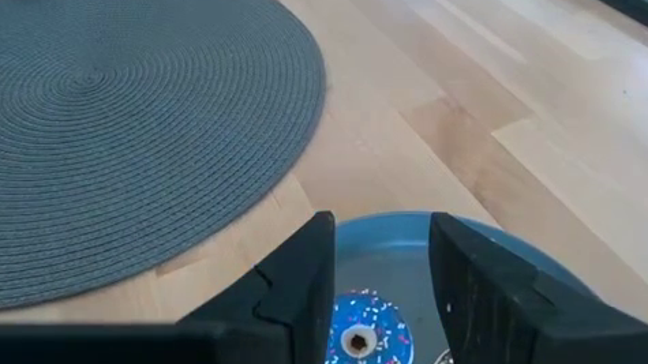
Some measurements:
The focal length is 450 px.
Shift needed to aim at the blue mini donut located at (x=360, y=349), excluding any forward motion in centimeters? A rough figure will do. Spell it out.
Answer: Left by one centimetre / down by nine centimetres
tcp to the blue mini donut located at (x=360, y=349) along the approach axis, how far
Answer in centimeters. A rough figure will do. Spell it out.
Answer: Six centimetres
